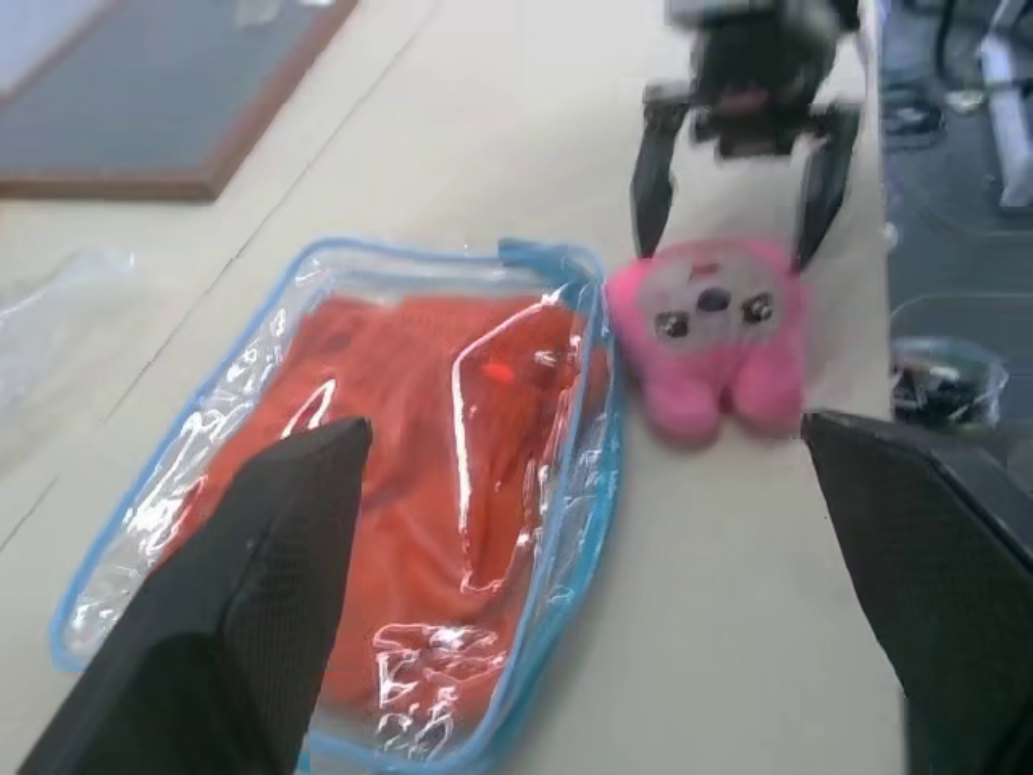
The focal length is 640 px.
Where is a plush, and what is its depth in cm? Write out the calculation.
Location: (707, 314)
Endpoints: (700, 240), (720, 423)
Size in pixels = √((720 - 700)² + (423 - 240)²) = 184 px
Actual size ≈ 9.0 cm
Depth = focal length · actual size / size in pixels = 640 · 9.0 / 184 = 31.3 cm
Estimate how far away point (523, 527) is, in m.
0.259
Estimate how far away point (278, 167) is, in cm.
49.9
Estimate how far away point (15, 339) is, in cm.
40.8
